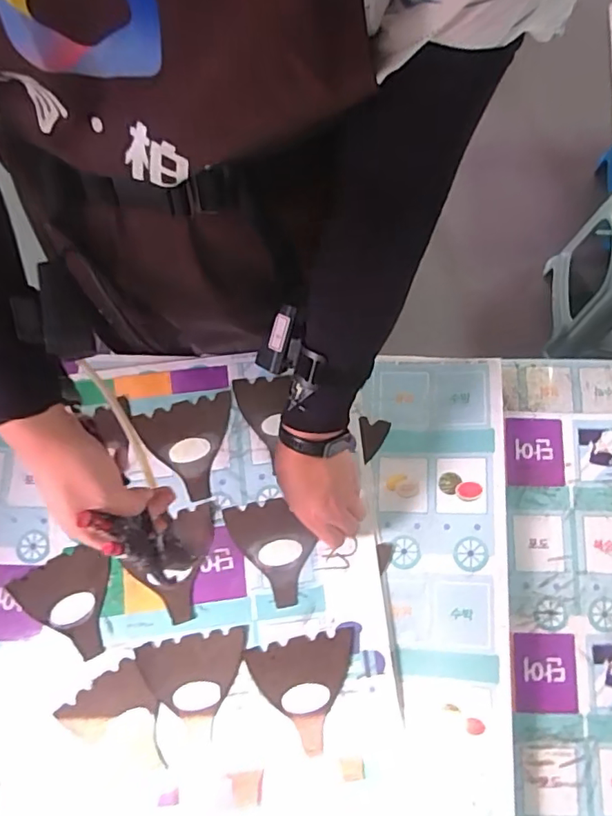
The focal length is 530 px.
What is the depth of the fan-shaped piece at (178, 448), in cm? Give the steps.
Edges: (199, 397), (198, 502)
Actual size ≈ 12.8 cm
Size in the image = √((199 - 198)² + (502 - 397)²) = 105 px
Depth = focal length × actual size / size in the image = 530 × 12.8 / 105 = 64.6 cm
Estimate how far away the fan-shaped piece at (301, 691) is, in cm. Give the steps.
Edges: (319, 632), (319, 756)
Actual size ≈ 13.7 cm
Size in the image = 756 - 632 = 124 px
Depth = focal length × actual size / size in the image = 530 × 13.7 / 124 = 58.6 cm
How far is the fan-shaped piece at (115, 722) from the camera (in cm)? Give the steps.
Edges: (92, 682), (162, 768)
Actual size ≈ 12.3 cm
Size in the image = √((162 - 92)² + (768 - 682)²) = 111 px
Depth = focal length × actual size / size in the image = 530 × 12.3 / 111 = 58.7 cm
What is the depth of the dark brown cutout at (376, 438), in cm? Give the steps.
Edges: (361, 416), (365, 465)
Actual size ≈ 6.2 cm
Size in the image = √((365 - 361)² + (465 - 416)²) = 49 px
Depth = focal length × actual size / size in the image = 530 × 6.2 / 49 = 67.1 cm
